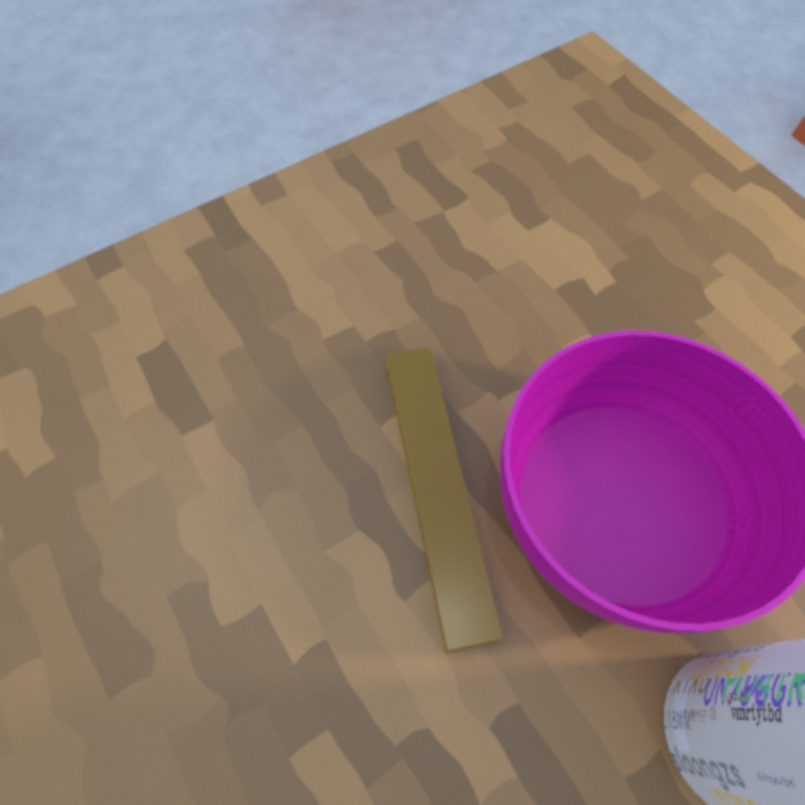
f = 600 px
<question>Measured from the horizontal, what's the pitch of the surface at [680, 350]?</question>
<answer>88°</answer>
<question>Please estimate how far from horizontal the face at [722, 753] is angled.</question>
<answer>90°</answer>
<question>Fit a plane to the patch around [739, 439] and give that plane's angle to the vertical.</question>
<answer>18°</answer>
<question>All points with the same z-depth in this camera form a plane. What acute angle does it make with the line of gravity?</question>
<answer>64°</answer>
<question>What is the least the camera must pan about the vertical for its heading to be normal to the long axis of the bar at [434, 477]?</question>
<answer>79°</answer>
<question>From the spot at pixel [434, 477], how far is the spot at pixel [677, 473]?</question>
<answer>13 cm</answer>
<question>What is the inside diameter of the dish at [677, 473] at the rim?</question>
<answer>13 cm</answer>
